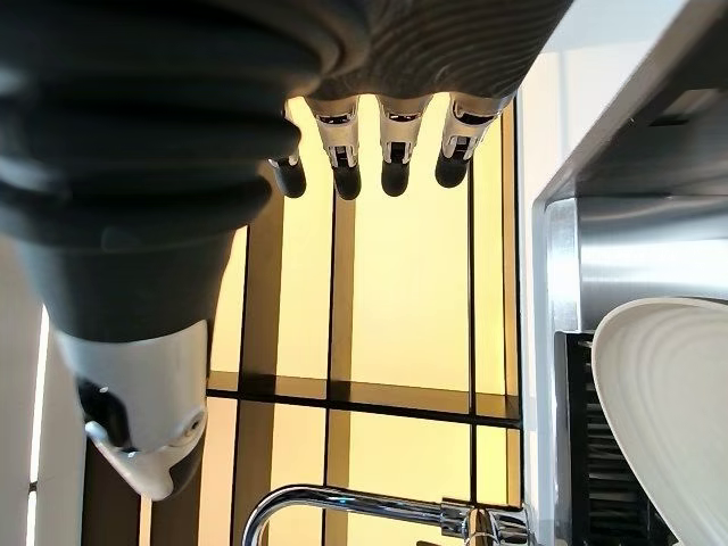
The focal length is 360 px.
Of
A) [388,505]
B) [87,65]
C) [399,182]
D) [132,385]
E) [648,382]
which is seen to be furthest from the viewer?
[388,505]

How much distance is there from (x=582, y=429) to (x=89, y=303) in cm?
41.9

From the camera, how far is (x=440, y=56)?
0.077 meters

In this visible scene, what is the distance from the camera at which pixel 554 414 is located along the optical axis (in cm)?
37.2

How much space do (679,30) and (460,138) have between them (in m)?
0.113

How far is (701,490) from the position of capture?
23.5cm

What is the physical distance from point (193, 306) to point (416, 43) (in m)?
0.070

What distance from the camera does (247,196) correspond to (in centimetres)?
6.5

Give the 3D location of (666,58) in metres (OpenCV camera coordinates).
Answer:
(0.147, -0.107, 0.163)

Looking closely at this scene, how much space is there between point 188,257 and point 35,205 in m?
0.021

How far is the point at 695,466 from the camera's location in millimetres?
235

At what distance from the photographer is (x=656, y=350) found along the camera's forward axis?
8.78 inches

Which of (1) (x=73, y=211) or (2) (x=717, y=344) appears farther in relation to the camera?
(2) (x=717, y=344)

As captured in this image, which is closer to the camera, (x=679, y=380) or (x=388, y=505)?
(x=679, y=380)

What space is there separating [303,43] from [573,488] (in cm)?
43.6

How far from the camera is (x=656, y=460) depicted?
253mm

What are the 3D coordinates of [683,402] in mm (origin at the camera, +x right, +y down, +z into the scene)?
(213, 71, 226)

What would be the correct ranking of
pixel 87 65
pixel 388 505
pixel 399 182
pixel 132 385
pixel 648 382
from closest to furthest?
pixel 87 65 → pixel 132 385 → pixel 399 182 → pixel 648 382 → pixel 388 505

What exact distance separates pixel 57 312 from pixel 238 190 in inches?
1.49

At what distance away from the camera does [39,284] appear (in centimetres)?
6.1

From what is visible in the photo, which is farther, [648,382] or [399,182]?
[648,382]

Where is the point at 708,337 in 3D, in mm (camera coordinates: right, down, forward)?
(199, 26, 196)

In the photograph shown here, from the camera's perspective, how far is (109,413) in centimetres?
7.4
